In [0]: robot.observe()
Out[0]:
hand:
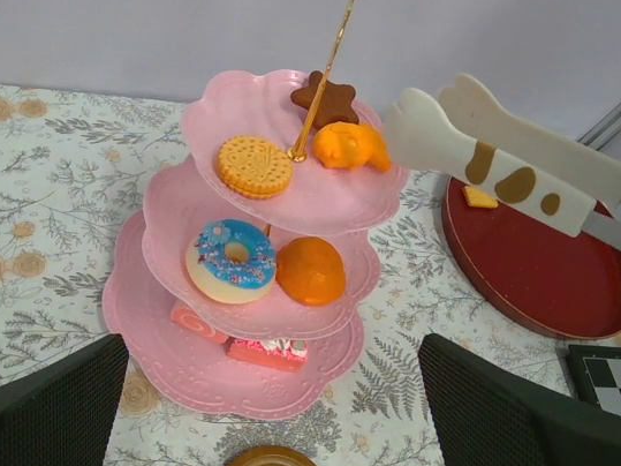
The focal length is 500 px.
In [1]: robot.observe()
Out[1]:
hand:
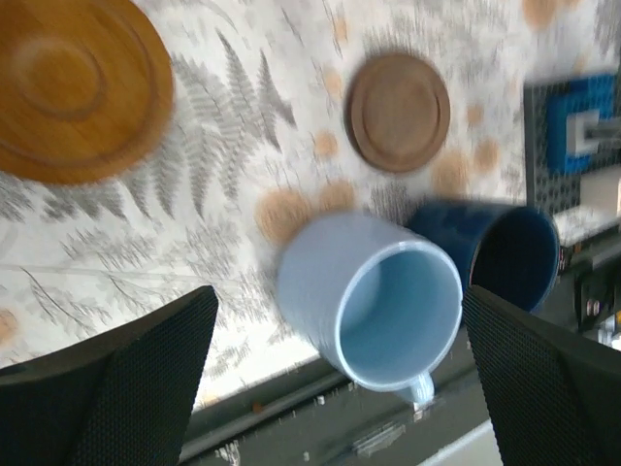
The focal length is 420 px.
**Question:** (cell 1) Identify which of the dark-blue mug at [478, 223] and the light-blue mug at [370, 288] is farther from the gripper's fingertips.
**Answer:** the light-blue mug

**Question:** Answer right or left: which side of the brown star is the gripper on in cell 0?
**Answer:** left

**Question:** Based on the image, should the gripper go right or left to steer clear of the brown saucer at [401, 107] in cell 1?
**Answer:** left

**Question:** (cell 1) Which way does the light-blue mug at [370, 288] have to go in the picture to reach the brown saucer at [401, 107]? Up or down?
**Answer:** up

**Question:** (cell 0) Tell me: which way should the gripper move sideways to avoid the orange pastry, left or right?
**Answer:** left

